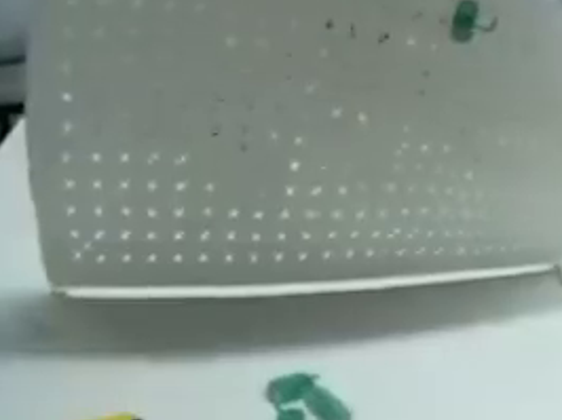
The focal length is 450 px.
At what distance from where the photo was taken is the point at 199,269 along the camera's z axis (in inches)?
17.70

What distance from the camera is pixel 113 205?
0.391m

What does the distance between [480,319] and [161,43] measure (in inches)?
17.89

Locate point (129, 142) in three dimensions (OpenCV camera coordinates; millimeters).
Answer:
(-129, -55, 363)

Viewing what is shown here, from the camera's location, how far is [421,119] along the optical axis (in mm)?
412

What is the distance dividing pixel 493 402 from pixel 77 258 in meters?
0.432

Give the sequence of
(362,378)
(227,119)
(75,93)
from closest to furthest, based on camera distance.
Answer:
(75,93) → (227,119) → (362,378)

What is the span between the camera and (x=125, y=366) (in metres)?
0.374

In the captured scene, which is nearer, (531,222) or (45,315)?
(45,315)

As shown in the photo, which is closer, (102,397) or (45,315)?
(102,397)

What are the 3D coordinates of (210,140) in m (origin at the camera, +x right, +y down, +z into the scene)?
(-0.062, -0.058, 0.379)

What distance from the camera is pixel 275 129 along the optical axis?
0.387 meters

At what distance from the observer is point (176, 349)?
0.402 m

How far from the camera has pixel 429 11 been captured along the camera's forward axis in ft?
1.155

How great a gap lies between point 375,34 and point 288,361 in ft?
1.001

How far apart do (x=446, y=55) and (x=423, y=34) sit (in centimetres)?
3.5

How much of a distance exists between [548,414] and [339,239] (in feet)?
0.953

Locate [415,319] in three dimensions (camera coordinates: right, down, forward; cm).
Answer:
(14.7, 12.4, 47.9)

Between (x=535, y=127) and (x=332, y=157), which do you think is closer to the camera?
(x=332, y=157)

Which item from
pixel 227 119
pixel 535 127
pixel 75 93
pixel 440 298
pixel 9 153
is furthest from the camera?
pixel 9 153

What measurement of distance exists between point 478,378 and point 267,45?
0.378 metres

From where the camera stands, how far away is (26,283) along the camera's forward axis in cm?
43.1

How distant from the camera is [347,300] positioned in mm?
496
